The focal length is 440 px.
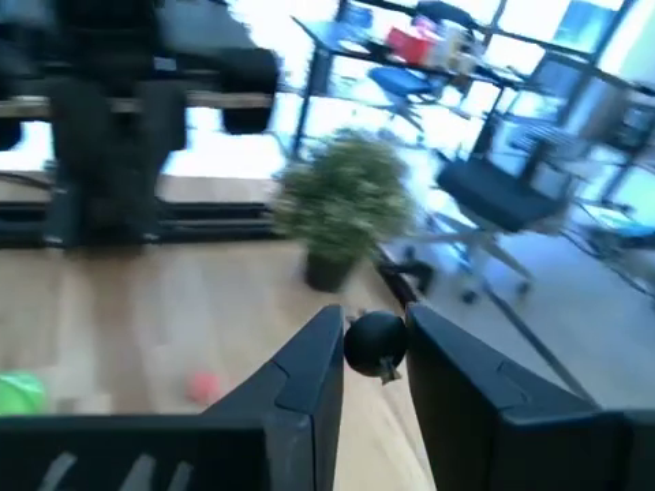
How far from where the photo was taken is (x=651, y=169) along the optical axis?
303.1 centimetres

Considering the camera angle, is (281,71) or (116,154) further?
(281,71)

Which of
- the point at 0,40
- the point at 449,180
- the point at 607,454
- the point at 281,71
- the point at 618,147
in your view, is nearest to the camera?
the point at 607,454

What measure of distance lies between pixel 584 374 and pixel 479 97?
6.835 ft

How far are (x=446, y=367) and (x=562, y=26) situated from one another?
12.902ft

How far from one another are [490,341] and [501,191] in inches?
31.44

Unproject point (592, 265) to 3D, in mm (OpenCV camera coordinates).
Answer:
(1757, 132, 2884)

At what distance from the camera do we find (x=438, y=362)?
0.261ft

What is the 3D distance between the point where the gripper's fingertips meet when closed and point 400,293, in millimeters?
537

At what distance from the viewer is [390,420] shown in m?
0.462

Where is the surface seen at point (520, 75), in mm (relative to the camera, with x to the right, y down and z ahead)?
(1313, -1154, 2974)

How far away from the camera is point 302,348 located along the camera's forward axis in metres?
0.079

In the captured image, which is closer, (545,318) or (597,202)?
(545,318)

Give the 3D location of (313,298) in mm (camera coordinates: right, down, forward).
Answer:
(-18, 69, 587)

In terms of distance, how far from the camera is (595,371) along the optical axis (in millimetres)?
2017

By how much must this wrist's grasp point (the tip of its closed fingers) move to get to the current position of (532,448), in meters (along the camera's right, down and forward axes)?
(0.011, 0.005, -0.059)

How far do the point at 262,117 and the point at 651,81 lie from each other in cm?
349.4

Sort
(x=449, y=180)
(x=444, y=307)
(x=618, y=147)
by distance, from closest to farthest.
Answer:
(x=444, y=307), (x=449, y=180), (x=618, y=147)

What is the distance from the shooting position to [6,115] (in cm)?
23.2

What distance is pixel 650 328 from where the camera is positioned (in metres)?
2.451

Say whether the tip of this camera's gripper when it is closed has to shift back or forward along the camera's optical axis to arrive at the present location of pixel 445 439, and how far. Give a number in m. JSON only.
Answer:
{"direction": "back", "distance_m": 0.031}

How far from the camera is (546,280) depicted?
256.9cm

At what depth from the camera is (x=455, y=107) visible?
337.1 cm

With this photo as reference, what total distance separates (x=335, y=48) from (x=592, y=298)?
81.87 inches

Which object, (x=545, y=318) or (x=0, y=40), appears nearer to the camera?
(x=0, y=40)

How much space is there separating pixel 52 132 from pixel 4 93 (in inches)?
1.12

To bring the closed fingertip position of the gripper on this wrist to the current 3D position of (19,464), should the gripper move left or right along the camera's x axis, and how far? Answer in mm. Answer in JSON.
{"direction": "left", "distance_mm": 38}
